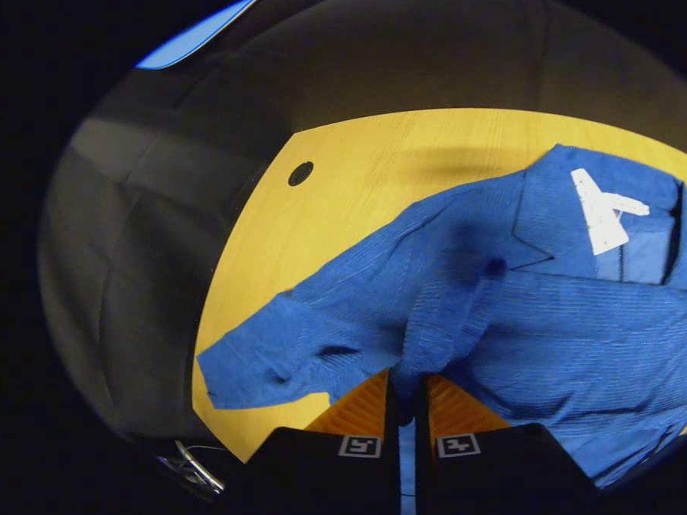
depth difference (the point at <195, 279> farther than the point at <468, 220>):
24 inches
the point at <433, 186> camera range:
9 inches
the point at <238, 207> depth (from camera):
27 inches
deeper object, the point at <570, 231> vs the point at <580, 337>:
the point at <570, 231>
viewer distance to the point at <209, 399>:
15 inches
